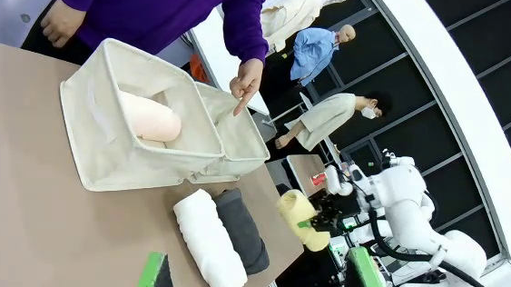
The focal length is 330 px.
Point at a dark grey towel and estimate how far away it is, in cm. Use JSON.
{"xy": [235, 217], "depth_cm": 75.4}
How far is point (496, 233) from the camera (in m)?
3.454
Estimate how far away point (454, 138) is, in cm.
371.0
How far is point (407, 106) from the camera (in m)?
3.965
